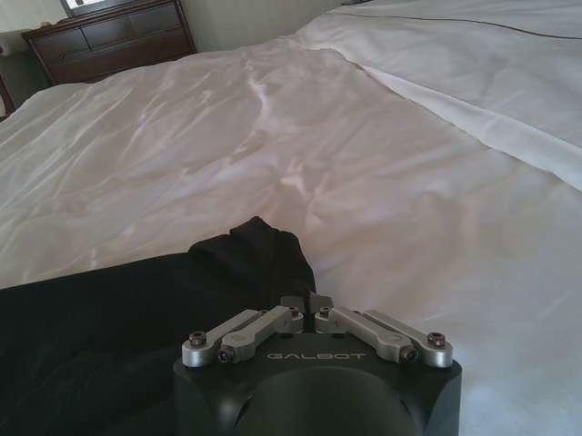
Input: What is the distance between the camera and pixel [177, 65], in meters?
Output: Roughly 1.360m
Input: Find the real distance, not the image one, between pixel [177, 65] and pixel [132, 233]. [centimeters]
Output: Roughly 114.3cm
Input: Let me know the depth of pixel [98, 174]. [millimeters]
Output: Roughly 588mm
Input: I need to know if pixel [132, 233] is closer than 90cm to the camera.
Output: Yep
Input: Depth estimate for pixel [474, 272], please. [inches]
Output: Roughly 10.7in
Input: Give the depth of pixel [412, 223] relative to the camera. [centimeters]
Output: Roughly 33.8cm
